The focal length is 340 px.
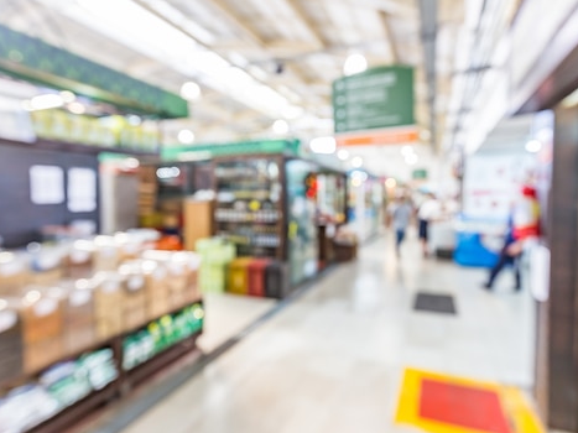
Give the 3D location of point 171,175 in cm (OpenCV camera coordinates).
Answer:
(-260, -93, 760)

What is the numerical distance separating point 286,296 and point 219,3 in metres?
4.60

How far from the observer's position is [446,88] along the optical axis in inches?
347

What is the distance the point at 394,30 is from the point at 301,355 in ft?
17.9

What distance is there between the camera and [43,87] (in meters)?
2.39

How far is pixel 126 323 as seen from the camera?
2.73m

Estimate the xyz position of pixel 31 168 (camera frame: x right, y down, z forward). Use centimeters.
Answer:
(-202, -38, 272)

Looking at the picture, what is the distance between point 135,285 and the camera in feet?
9.06

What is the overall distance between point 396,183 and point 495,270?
1730 centimetres

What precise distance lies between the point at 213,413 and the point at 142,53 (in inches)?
283

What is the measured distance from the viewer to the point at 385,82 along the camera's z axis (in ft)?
16.6

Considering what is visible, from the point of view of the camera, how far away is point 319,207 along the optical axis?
344 inches

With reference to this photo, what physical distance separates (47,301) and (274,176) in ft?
14.3

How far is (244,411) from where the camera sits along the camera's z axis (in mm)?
2694

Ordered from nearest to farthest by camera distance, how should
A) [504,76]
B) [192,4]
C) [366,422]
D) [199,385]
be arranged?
[366,422] < [199,385] < [504,76] < [192,4]

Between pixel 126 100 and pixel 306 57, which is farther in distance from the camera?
pixel 306 57

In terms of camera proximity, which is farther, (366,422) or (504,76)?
(504,76)

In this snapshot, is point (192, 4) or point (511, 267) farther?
point (511, 267)

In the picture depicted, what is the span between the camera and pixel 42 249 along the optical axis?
2.52 metres

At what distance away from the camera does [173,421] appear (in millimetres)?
2589

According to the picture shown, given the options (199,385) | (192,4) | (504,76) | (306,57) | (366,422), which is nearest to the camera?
(366,422)

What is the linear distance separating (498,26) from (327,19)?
2653mm

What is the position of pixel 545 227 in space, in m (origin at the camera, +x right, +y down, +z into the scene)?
(1.93, 0.08, 2.51)
